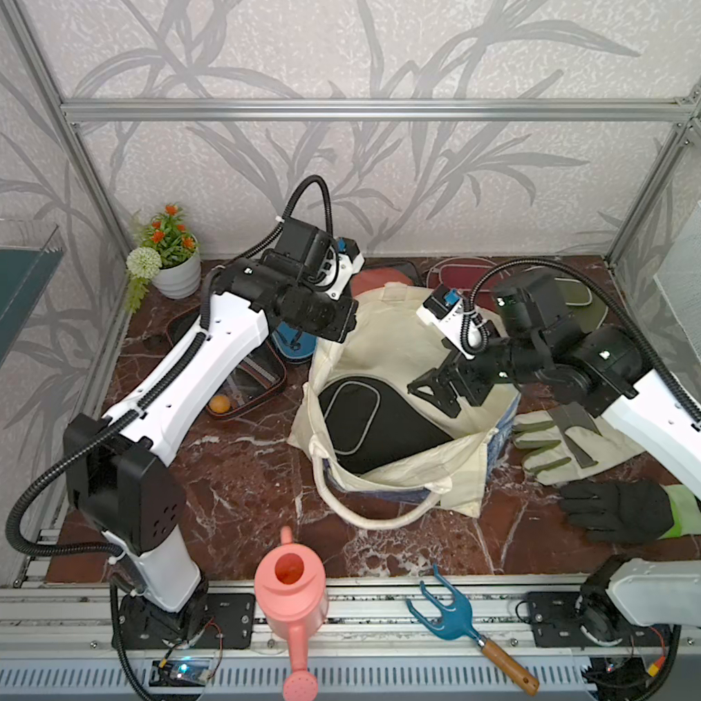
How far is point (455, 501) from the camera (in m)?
0.813
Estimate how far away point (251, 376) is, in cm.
99.6
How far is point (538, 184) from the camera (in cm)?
113.0
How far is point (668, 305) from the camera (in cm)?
89.2
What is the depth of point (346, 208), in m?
1.169
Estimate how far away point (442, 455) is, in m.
0.698
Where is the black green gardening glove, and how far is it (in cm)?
(612, 511), 83.9 cm
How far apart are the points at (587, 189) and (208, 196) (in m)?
0.849
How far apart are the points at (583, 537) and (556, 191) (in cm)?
71.2
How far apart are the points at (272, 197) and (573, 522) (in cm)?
86.4
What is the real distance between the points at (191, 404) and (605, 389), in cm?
39.2
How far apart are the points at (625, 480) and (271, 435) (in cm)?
63.6
